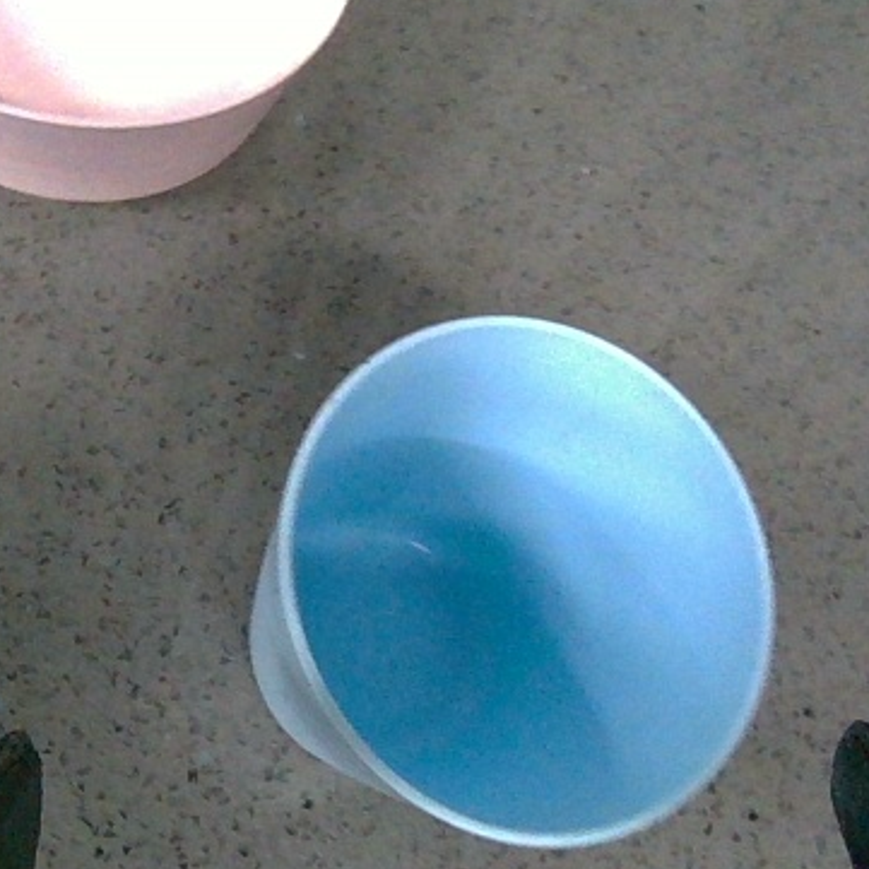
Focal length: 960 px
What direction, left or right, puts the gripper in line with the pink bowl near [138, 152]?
left
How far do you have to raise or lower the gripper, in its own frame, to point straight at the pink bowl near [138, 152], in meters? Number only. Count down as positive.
-0.041
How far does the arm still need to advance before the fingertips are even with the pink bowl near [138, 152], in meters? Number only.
0.129
